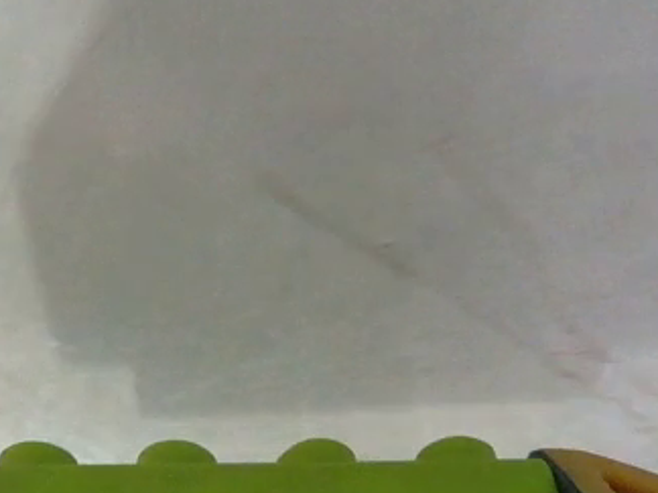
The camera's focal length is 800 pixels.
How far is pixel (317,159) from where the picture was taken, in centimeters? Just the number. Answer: 9.9
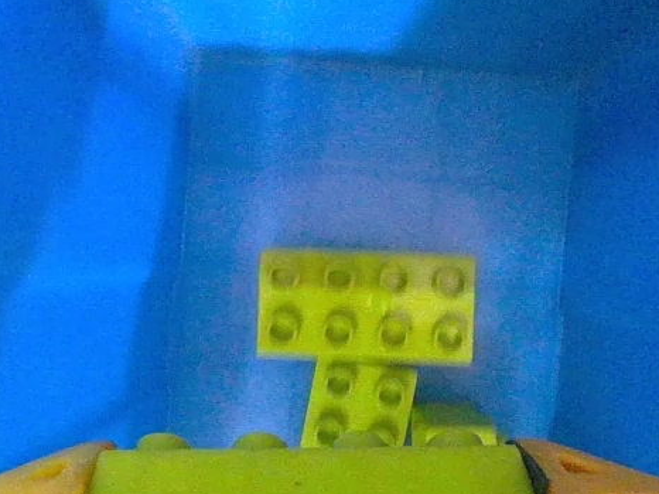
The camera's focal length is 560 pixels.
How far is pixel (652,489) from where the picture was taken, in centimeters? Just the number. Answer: 7.3
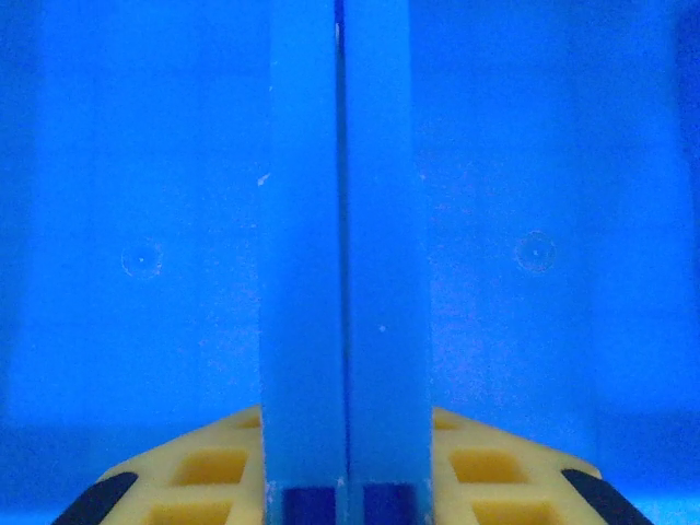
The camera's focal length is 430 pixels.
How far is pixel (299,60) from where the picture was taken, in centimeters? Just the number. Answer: 5.6
